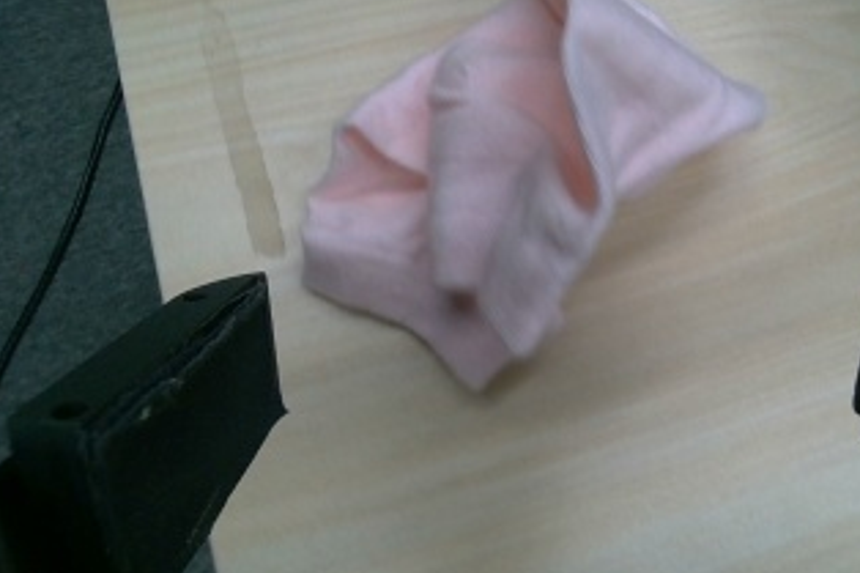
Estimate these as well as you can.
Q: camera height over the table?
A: 17.6cm
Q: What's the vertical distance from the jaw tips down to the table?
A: 6.5cm
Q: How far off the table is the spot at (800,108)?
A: 0.0cm
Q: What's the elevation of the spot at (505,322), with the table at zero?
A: 1.6cm
